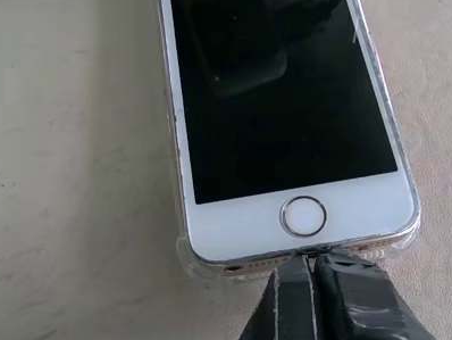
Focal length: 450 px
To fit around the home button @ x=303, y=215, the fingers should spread 11 millimeters.
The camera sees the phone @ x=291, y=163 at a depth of 110 millimeters.
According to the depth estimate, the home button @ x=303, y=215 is 108 millimeters from the camera.
